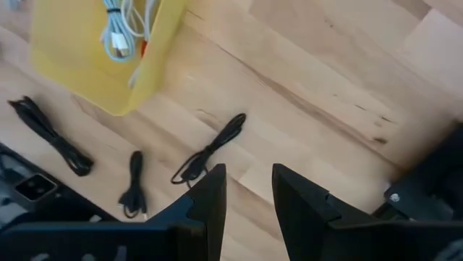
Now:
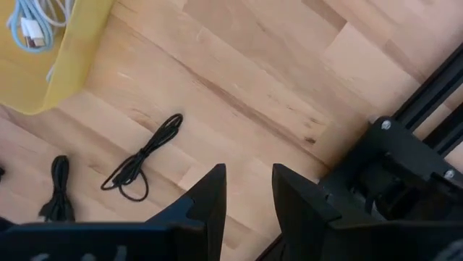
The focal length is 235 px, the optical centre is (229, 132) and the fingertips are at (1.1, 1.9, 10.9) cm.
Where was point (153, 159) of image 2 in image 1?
[217, 156]
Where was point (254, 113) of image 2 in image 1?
[318, 112]
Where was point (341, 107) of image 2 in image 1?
[421, 104]
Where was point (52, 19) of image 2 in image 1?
[134, 31]
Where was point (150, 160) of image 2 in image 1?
[214, 157]
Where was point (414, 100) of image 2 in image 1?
out of view
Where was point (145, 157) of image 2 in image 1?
[210, 155]
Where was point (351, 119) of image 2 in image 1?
[434, 117]
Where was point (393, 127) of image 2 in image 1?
out of view
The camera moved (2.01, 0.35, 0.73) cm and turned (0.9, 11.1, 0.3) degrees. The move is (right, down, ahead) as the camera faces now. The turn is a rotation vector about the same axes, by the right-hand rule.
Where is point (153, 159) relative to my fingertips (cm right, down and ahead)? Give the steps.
Same point in image 1: (217, 156)
Lens distortion: small
With the camera's turn undone = (217, 156) rotated by (-0.9, -11.1, -0.3) degrees = (170, 161)
Shift in x = 170 - 153 = 17 px
Pixels from centre = 170 - 229 = -59 px
Depth = (focal length * move right - pixels from centre * move ahead) / shift = (235 * 2.01 - (-59) * 0.73) / 17 = (472.35 - (-43.07)) / 17 = 515.42 / 17 = 30.3 cm
Right of the camera = (x - centre x) * depth / focal length = (153 - 229) * 30.3 / 235 = -9.8 cm
Down from the camera = (y - centre y) * depth / focal length = (159 - 132) * 30.3 / 235 = 3.5 cm
Offset = (right, down, depth) - fingertips = (-9.8, 3.5, 30.3) - (1.1, 1.9, 10.9) = (-10.9, 1.6, 19.4) cm
If I closed now, would that point be between the fingertips? no
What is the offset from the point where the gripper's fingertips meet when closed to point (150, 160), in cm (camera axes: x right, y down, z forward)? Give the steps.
Same point in image 1: (214, 157)
Lens distortion: small, but the parallax is too slight for a reliable depth
Depth by eye ≈ 29.9 cm
Right of the camera = (x - centre x) * depth / focal length = (150 - 229) * 29.9 / 235 = -10.1 cm
Down from the camera = (y - centre y) * depth / focal length = (160 - 132) * 29.9 / 235 = 3.6 cm
Offset = (right, down, depth) - fingertips = (-10.1, 3.6, 29.9) - (1.1, 1.9, 10.9) = (-11.2, 1.7, 19.0) cm
If I closed now, would that point be between the fingertips? no
